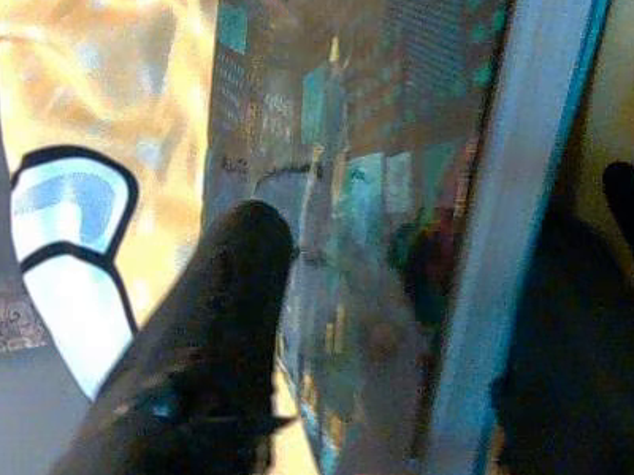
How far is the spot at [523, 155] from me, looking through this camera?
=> Roughly 7.0 cm
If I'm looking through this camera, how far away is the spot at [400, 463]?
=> Roughly 8.7 cm
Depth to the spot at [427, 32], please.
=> Roughly 7.9 cm
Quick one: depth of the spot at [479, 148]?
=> Roughly 7.1 cm
